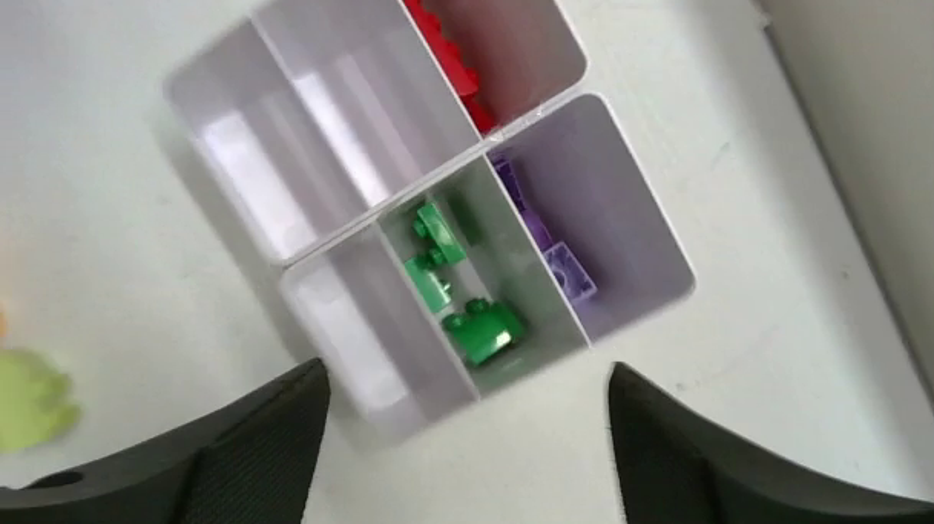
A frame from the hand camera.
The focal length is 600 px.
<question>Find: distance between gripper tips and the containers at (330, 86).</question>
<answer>247 mm</answer>
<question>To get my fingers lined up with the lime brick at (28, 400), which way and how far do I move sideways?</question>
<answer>208 mm left</answer>
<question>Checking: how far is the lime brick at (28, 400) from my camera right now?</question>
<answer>274 mm</answer>
